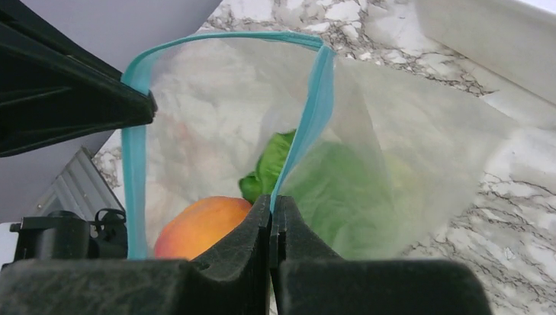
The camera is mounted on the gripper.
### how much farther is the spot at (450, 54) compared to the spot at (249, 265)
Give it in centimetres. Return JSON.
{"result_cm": 31.4}

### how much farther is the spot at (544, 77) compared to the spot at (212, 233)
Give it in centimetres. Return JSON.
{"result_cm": 8.6}

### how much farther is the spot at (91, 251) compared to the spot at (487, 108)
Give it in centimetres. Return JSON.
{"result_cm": 7.5}

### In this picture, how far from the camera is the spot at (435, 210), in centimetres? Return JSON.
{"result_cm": 33.2}

